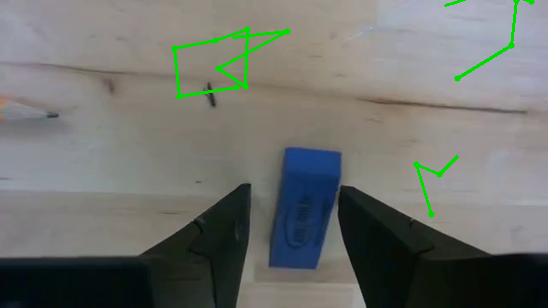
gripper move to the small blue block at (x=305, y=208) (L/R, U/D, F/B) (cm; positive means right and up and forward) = (0.2, -0.2, -0.3)
